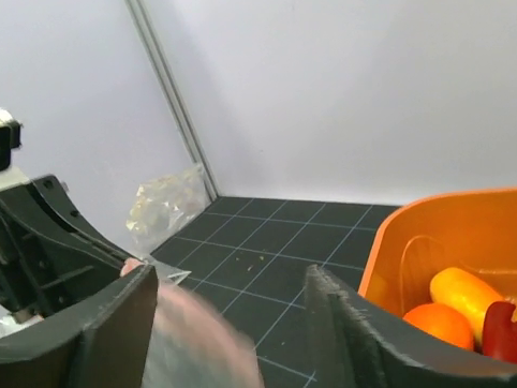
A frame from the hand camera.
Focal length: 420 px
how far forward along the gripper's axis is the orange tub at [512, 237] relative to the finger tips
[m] 0.202 meters
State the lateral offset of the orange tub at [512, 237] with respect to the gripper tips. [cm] Right: 30.3 centimeters
